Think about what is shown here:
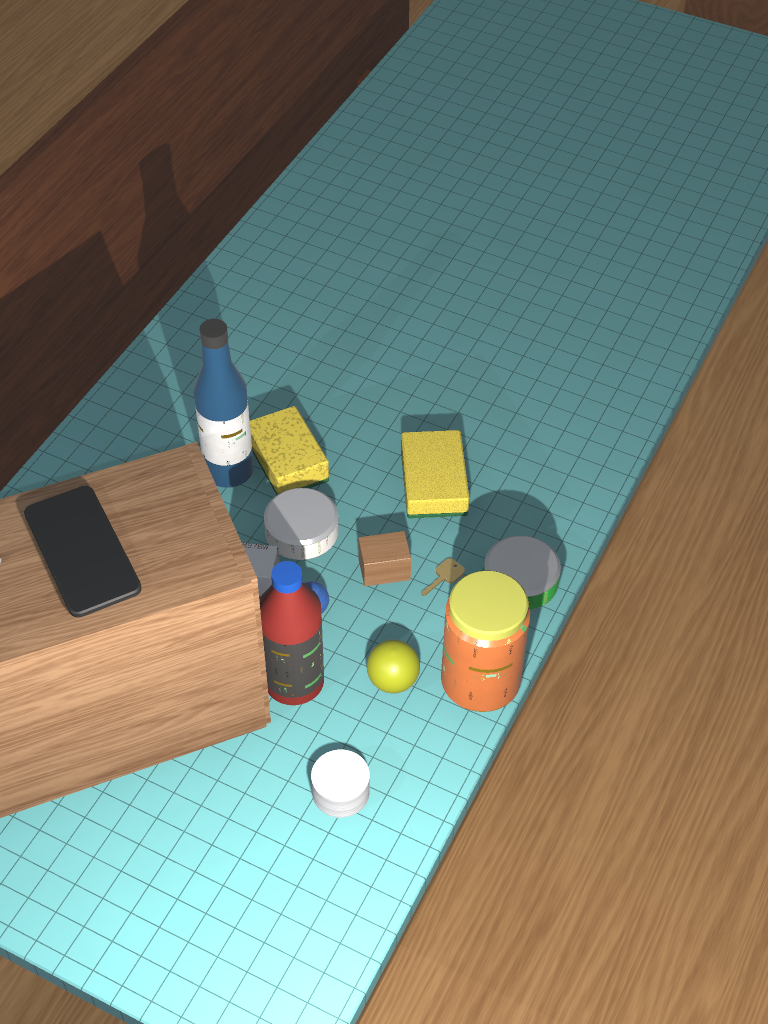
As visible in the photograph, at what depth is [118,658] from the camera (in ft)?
4.51

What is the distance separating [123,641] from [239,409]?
1.334 feet

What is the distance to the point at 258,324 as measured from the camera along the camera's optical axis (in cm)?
195.2

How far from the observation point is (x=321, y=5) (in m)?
2.36

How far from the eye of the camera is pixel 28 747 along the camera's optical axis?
1.42 meters

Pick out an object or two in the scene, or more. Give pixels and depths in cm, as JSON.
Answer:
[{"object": "ball", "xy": [393, 666], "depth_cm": 155.2}]

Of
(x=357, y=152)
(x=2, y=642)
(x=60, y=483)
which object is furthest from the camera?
(x=357, y=152)

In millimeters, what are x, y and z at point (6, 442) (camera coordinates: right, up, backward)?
(-500, 92, -1977)

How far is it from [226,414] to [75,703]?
0.42m

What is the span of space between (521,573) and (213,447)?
1.257 ft

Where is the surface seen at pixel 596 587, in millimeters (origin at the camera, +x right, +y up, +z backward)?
(368, -131, -2586)

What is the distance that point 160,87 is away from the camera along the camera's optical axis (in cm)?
200.6

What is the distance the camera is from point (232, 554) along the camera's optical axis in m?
1.39

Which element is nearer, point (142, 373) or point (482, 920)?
point (142, 373)

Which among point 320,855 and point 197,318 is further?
point 197,318

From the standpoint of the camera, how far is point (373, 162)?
217.0 centimetres

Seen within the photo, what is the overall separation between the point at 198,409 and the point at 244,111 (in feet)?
2.44

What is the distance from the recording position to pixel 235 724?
1538 mm
